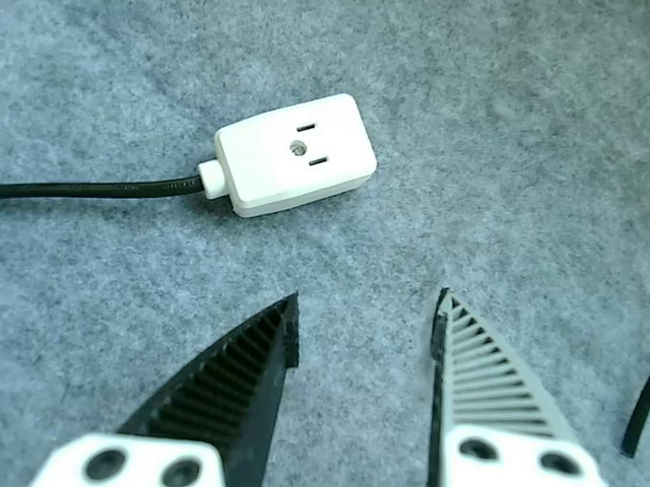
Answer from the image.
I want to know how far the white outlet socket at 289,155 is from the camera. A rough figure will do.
15cm
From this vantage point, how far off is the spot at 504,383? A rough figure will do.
9cm
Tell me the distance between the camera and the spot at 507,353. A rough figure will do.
10cm
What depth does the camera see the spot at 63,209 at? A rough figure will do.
15cm
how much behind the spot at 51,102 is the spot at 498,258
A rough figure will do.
2cm
